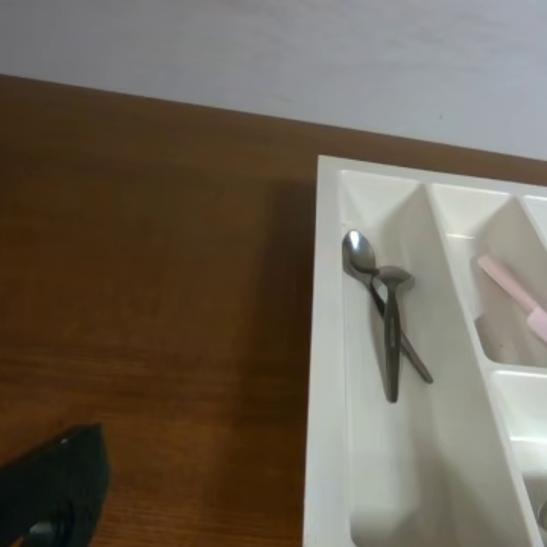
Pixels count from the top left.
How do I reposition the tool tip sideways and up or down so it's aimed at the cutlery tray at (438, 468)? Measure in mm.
right: 53, down: 142

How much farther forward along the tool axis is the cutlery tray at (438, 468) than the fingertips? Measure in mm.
125

